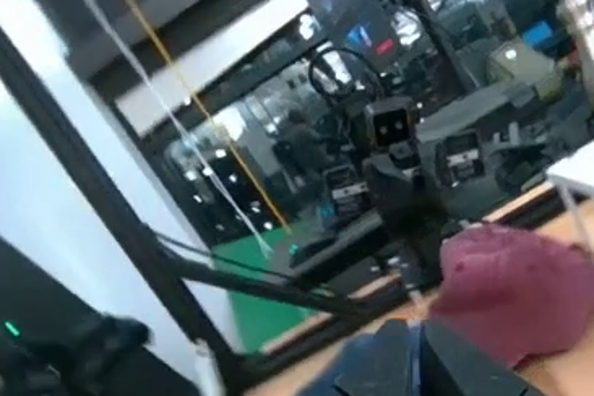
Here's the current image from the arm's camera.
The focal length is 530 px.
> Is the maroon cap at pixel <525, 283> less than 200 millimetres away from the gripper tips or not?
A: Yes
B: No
B
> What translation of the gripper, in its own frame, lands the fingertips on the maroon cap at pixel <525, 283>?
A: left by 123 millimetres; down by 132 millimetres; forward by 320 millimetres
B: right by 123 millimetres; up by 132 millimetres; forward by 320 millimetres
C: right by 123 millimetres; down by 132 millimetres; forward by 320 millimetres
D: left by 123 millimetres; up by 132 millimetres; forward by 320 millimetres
C
